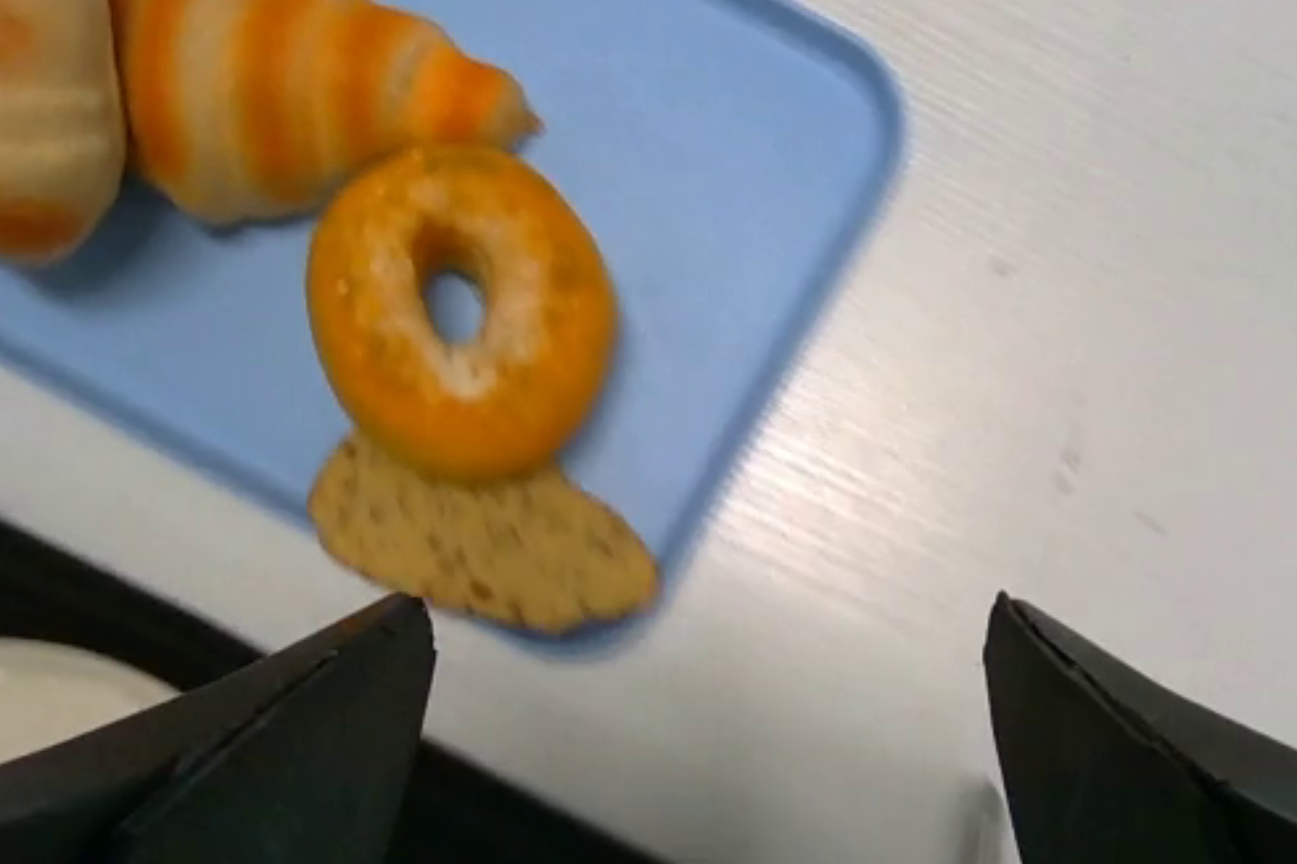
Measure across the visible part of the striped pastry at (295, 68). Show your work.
Real size ≈ 9.0 cm
Edge pixels: (125, 93), (455, 46)
Size in pixels = √((455 - 125)² + (93 - 46)²) = 333 px
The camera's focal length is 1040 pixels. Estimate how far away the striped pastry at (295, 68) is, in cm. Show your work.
Distance from the camera = focal length · real size / size in pixels = 1040 · 9.0 / 333 = 28.1 cm
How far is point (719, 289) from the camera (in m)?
0.332
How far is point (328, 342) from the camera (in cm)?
28.2
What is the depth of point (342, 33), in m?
0.292
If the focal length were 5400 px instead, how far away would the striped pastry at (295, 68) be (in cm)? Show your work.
Distance from the camera = focal length · real size / size in pixels = 5400 · 9.0 / 333 = 145.9 cm
